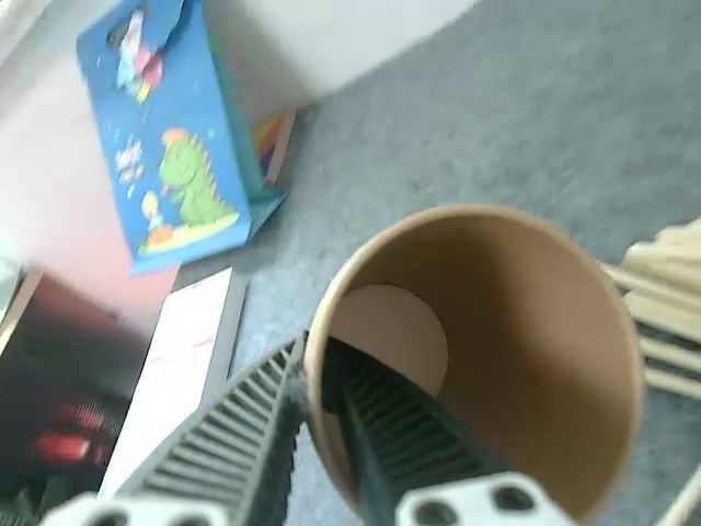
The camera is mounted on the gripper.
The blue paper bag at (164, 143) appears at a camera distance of 0.496 m.
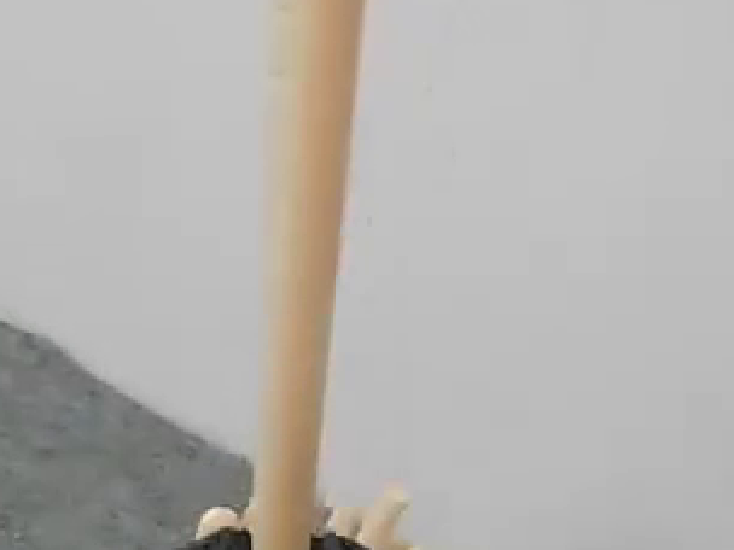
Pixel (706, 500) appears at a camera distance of 0.393 m.
